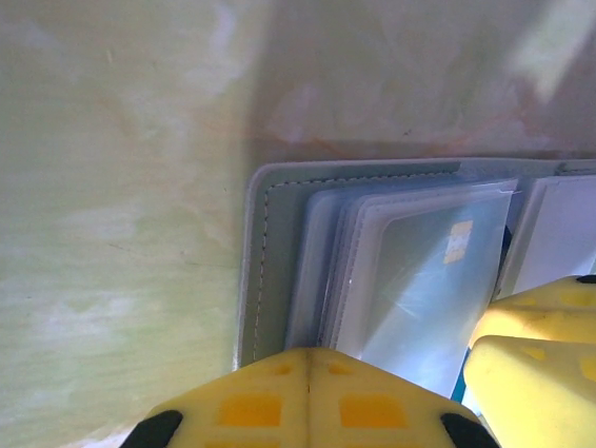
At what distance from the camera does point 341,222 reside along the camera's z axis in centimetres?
8.3

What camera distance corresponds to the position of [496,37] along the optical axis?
97 millimetres

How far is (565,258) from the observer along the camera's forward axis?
0.145 metres

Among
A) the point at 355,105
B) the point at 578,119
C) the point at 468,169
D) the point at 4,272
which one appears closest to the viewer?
the point at 4,272

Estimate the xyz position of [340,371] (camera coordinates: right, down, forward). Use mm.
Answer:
(8, 28, 79)

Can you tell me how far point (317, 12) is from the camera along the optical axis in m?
0.072

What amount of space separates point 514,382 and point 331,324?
4.7 cm

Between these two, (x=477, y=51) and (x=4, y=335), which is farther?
(x=477, y=51)

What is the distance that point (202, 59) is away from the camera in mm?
66

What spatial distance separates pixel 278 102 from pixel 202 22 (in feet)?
0.061

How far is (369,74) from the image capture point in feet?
0.272

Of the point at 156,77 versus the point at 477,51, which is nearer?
the point at 156,77

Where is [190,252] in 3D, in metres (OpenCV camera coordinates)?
(-0.020, 0.005, 0.078)

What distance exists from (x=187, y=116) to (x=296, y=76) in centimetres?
2.1

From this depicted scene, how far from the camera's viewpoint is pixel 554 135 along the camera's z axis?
125 millimetres

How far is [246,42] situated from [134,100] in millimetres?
21

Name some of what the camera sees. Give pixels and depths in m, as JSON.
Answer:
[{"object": "credit card", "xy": [431, 279], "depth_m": 0.101}]

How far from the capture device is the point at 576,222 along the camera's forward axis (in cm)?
13.9
